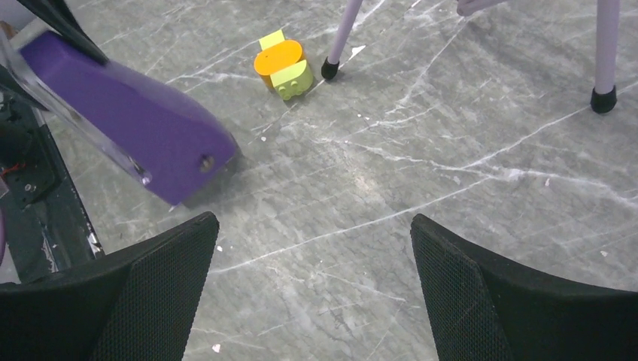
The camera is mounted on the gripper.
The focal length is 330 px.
fingertips → the orange-and-yellow-green block (cm) = 29
